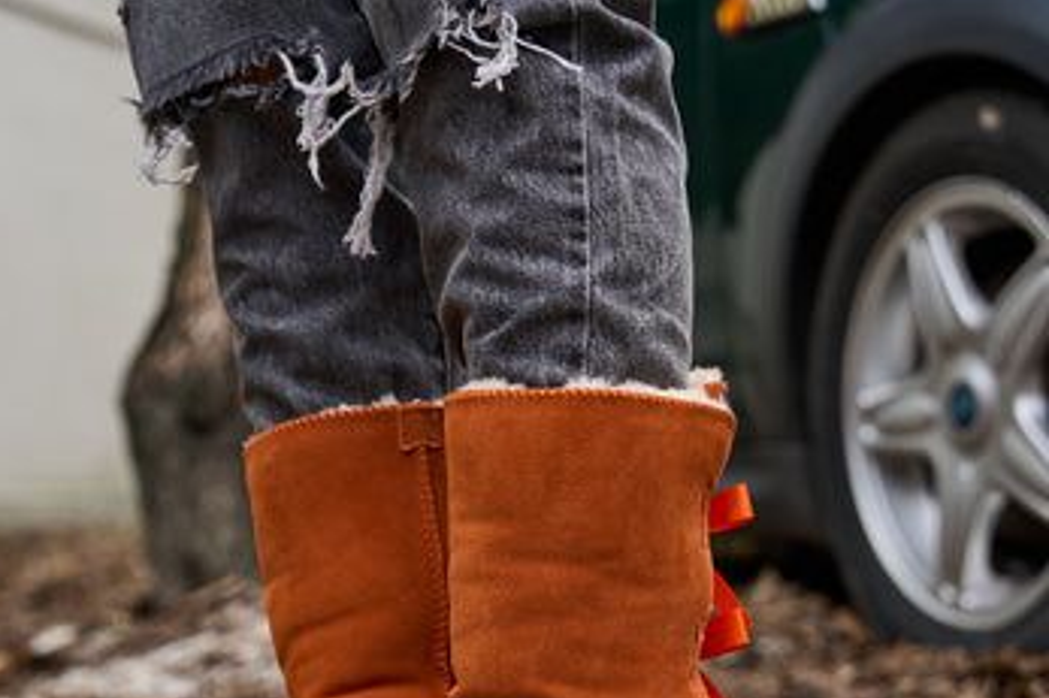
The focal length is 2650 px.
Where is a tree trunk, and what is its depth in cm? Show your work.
Position in the image: (188, 424)
Endpoints: (185, 188), (194, 587)
Size in pixels = sqrt((194 - 185)^2 + (587 - 188)^2) = 399 px
Physical size ≈ 46.0 cm
Distance = focal length * physical size / size in pixels = 2650 * 46.0 / 399 = 305.5 cm
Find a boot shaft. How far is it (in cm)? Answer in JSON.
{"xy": [578, 605], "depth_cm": 130.5}
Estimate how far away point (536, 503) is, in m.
1.300
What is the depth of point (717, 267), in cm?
246.6
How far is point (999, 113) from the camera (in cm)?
207.4
